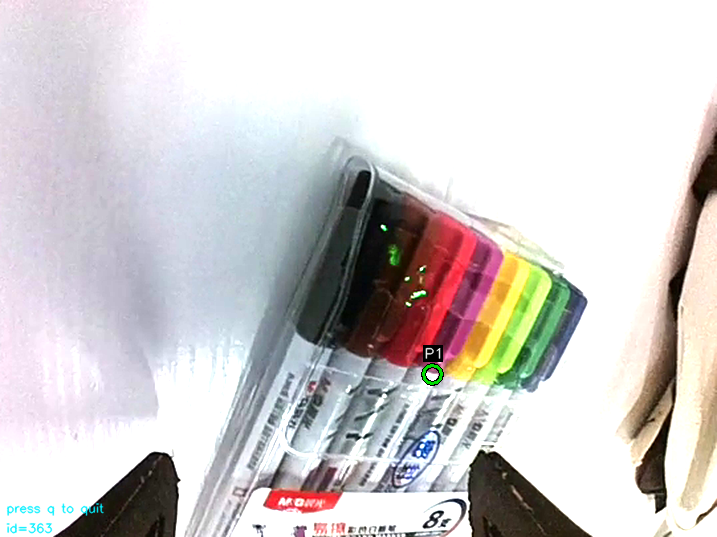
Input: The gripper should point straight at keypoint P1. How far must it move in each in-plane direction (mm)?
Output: Right by 29 millimetres / up by 2 millimetres.
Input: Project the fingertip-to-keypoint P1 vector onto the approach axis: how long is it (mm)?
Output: ~33 millimetres.
